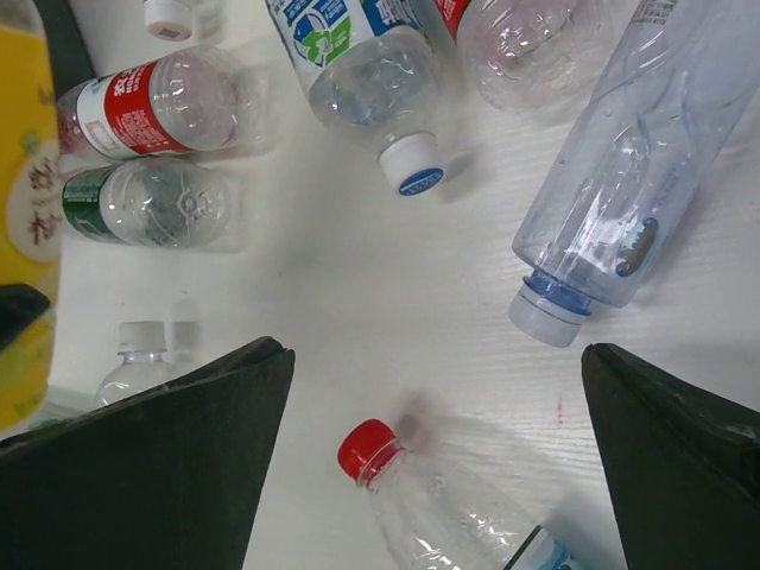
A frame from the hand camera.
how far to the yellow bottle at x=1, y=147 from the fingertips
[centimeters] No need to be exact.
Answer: Approximately 18 centimeters.
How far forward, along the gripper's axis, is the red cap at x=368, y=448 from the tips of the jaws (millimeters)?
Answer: About 23 millimeters.
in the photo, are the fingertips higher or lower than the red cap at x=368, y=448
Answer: In the photo, the fingertips appear higher than the red cap at x=368, y=448.
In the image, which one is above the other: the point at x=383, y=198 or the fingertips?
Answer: In the image, the point at x=383, y=198 is above the fingertips.
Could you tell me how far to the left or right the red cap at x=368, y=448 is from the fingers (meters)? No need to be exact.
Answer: My estimate is 0.04 meters to the left.
